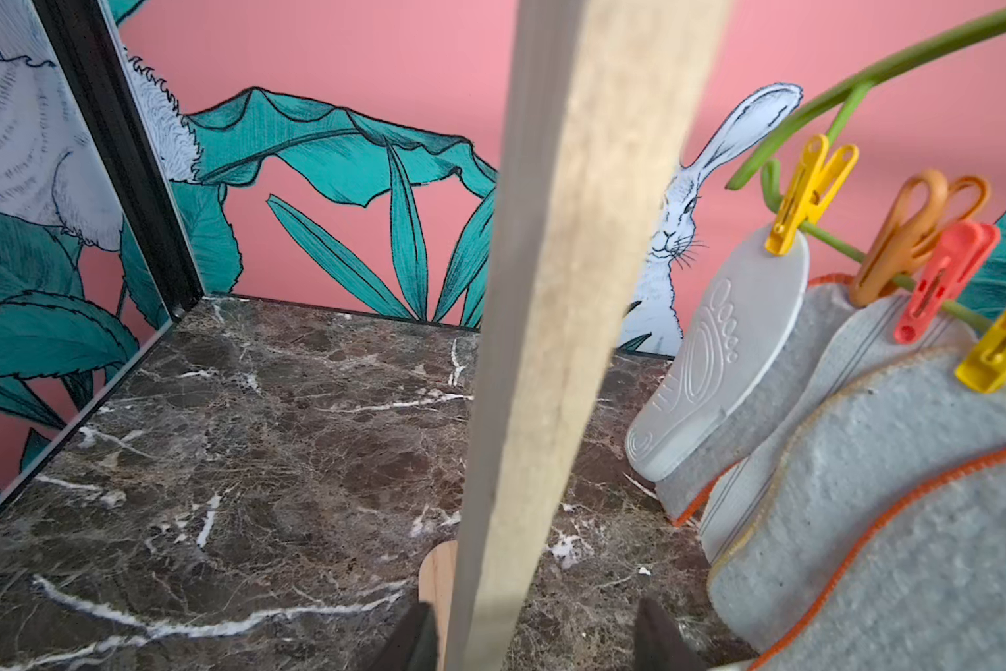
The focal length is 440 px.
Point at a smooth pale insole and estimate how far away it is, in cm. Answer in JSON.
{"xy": [746, 313], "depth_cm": 23.7}
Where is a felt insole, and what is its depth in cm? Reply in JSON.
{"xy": [991, 610], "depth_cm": 16.2}
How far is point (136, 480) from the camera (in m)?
0.334
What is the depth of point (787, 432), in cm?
23.8
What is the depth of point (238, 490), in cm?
34.3
